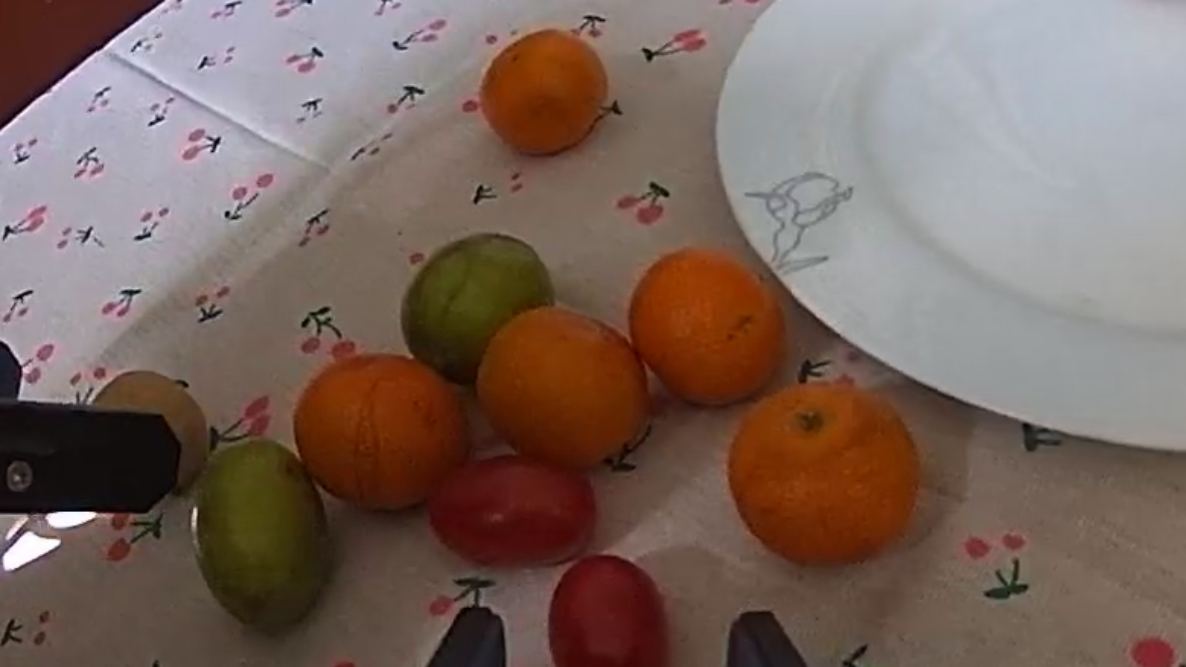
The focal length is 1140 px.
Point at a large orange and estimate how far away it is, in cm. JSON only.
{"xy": [819, 456], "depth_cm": 17.4}
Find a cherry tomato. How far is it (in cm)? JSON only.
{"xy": [608, 628], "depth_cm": 17.5}
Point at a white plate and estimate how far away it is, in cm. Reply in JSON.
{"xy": [1090, 201], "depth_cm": 22.0}
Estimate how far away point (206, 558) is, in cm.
20.3
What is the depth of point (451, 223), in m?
0.278
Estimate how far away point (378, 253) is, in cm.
27.6
